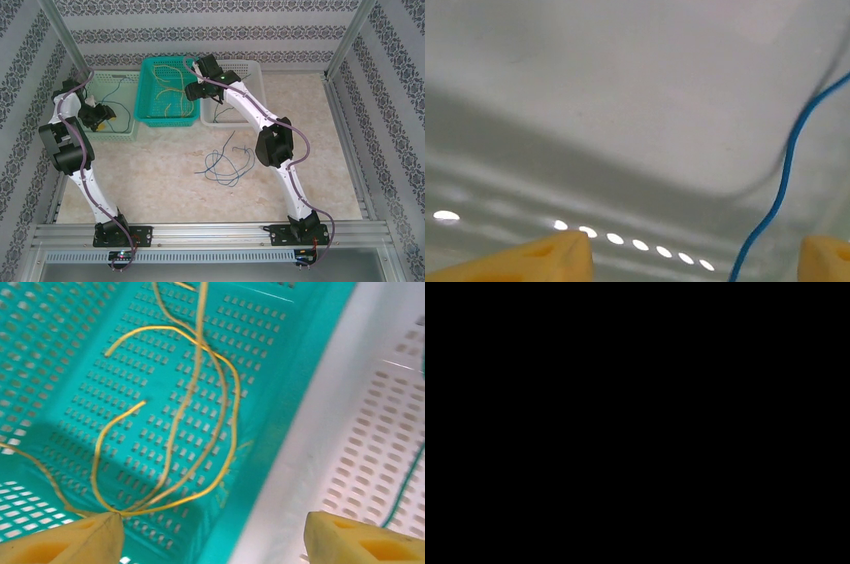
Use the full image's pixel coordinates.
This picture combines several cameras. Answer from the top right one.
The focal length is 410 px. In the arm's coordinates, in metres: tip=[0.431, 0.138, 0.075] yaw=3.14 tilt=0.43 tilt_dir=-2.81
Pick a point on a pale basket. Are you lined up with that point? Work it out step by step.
Pale basket: at (576, 9)
Spot straight below the gripper: (630, 153)
Offset right in the picture: about -0.015 m
Offset up in the picture: about 0.051 m
Picture right, in the arm's axes = (cos(yaw), sin(yaw)) = (cos(3.14), sin(3.14)) = (-1.000, 0.002)
Picture up, in the arm's axes = (-sin(yaw), cos(yaw)) = (-0.002, -1.000)
Move = offset right * picture right + offset up * picture up = -0.015 * (-1.000, 0.002) + 0.051 * (-0.002, -1.000) = (0.015, -0.051) m
New position = tip + move = (0.431, 0.138) + (0.015, -0.051) = (0.446, 0.087) m
Length of the move = sqrt(0.015^2 + (-0.051)^2) = 0.053 m
Lined up (within 0.02 m)? 0.053 >= 0.02, so no
